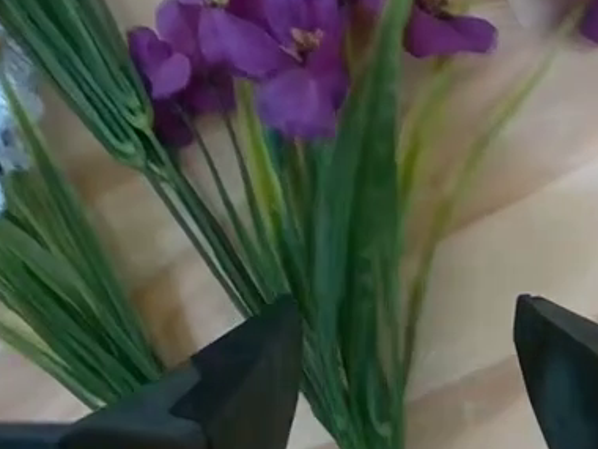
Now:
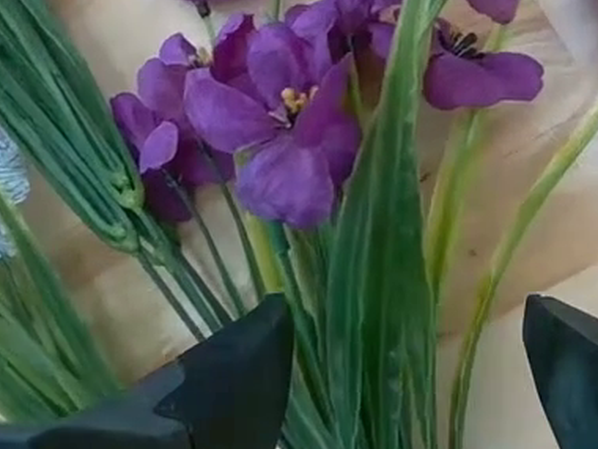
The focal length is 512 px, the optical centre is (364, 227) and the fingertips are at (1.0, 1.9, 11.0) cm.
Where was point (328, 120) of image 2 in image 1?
[330, 58]
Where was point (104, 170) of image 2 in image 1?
[118, 93]
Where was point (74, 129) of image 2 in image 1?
[92, 53]
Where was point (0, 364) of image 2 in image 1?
[16, 262]
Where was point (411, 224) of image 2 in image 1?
[388, 145]
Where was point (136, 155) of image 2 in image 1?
[147, 83]
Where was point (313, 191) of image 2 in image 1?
[317, 112]
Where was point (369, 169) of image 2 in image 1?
[357, 106]
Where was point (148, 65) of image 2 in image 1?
[165, 3]
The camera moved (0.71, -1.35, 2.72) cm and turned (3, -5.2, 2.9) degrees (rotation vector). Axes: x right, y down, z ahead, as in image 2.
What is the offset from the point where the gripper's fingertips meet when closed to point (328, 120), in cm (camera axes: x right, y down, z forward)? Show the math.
Same point in image 1: (330, 58)
Lens distortion: small
With the camera's turn undone = (330, 58) rotated by (-3, 5.2, -2.9) degrees = (369, 88)
Parallax in x = 369 - 328 = 41 px
Pixels from centre = 369 - 364 = 5 px
Depth = (focal length · move right - pixels from centre · move ahead) / parallax = (512 · 0.71 - 5 · 2.72) / 41 = (363.52 - 13.6) / 41 = 349.92 / 41 = 8.5 cm
Right of the camera = (x - centre x) · depth / focal length = (328 - 364) · 8.5 / 512 = -0.6 cm
Down from the camera = (y - centre y) · depth / focal length = (120 - 227) · 8.5 / 512 = -1.8 cm
Offset = (right, down, depth) - fingertips = (-0.6, -1.8, 8.5) - (1.0, 1.9, 11.0) = (-1.6, -3.7, -2.5) cm
Between the fingers? no
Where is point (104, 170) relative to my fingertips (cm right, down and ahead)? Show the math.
Same point in image 1: (118, 93)
Lens distortion: small
With the camera's turn undone = (118, 93) rotated by (-3, 5.2, -2.9) degrees = (170, 137)
Parallax in x = 170 - 104 = 66 px
Pixels from centre = 170 - 364 = -194 px
Depth = (focal length · move right - pixels from centre · move ahead) / parallax = (512 · 0.71 - (-194) · 2.72) / 66 = (363.52 - (-527.68)) / 66 = 891.2 / 66 = 13.5 cm
Right of the camera = (x - centre x) · depth / focal length = (104 - 364) · 13.5 / 512 = -6.9 cm
Down from the camera = (y - centre y) · depth / focal length = (170 - 227) · 13.5 / 512 = -1.5 cm
Offset = (right, down, depth) - fingertips = (-6.9, -1.5, 13.5) - (1.0, 1.9, 11.0) = (-7.9, -3.4, 2.5) cm
Between the fingers? no
